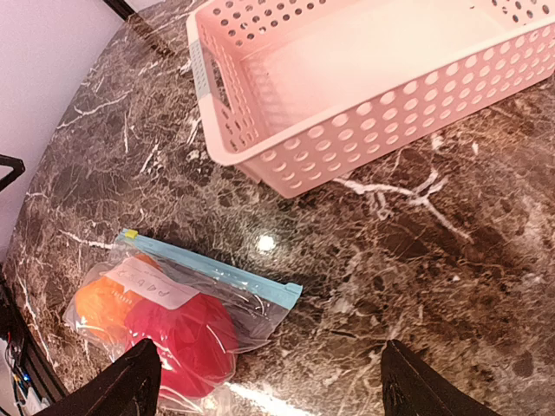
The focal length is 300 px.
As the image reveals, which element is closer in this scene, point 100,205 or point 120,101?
point 100,205

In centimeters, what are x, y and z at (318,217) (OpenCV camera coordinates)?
(3.6, 0.7, 21.4)

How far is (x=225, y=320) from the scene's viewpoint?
177 mm

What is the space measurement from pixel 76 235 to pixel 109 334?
0.775 feet

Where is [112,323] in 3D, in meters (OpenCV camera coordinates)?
(-0.106, 0.078, 0.172)

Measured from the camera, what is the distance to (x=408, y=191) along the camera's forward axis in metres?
0.19

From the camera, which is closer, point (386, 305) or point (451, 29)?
point (386, 305)

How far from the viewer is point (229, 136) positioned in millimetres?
176

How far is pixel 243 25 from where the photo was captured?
0.878ft

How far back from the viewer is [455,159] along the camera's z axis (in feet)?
0.60

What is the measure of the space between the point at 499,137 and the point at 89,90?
0.67m

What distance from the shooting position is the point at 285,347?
0.628ft

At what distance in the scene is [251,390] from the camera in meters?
0.19

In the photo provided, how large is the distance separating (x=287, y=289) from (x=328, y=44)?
0.23m

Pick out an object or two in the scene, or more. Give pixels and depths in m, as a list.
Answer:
- red food (183,344): 0.152 m

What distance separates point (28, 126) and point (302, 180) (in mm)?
673

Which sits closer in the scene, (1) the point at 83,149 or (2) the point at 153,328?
(2) the point at 153,328

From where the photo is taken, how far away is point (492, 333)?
0.14 meters
